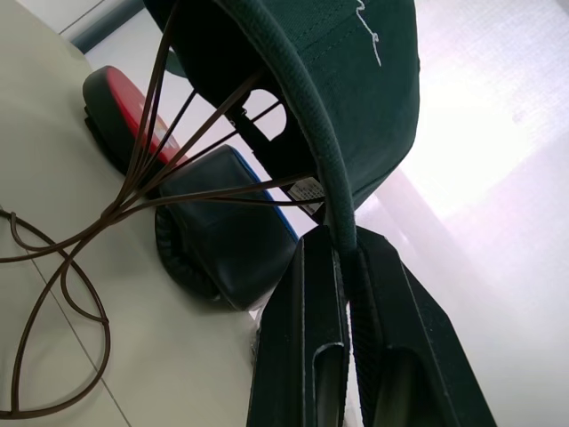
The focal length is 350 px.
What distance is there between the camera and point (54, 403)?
193mm

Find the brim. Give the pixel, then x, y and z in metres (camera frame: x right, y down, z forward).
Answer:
(342, 240), at (0.015, 0.006, 0.081)

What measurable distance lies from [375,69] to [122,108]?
15.53 inches

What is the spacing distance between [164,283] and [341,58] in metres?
0.337

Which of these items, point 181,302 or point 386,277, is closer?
point 386,277

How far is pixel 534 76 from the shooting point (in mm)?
583

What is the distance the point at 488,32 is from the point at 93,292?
2.305ft

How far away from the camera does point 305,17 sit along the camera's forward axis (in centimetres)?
10.9

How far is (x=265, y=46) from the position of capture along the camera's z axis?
0.071m

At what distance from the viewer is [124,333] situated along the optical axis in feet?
0.921

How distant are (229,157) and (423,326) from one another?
0.370 metres

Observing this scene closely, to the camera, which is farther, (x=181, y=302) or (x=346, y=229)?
(x=181, y=302)

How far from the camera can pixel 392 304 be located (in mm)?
64

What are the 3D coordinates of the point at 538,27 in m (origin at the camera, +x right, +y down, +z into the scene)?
(0.436, -0.313, 0.585)

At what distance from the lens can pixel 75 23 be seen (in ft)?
2.319

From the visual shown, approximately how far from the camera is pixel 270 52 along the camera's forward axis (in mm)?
72

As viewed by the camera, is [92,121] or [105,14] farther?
[105,14]

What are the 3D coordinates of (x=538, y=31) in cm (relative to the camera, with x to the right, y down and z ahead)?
(43.5, -30.6, 58.5)
